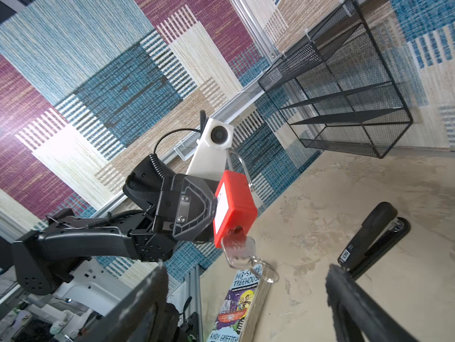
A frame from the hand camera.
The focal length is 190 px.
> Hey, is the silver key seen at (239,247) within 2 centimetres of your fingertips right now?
No
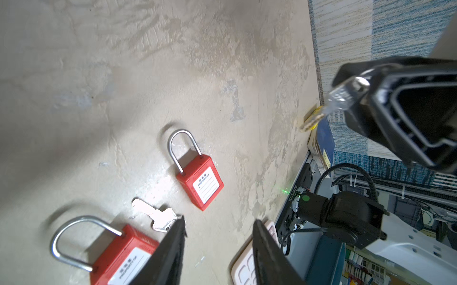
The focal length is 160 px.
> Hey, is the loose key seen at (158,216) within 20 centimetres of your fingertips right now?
Yes
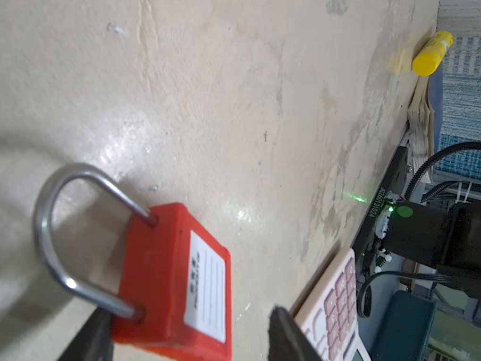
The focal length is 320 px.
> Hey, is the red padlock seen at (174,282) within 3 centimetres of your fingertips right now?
Yes
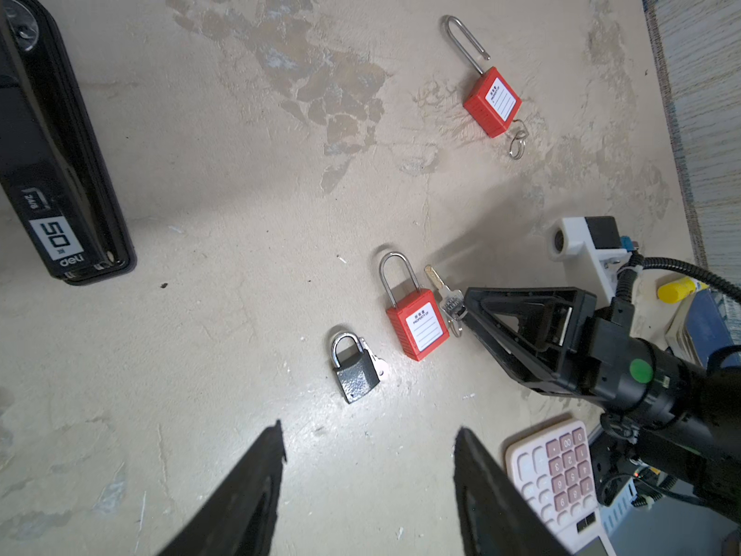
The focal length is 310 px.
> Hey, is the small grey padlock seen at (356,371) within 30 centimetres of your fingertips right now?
Yes
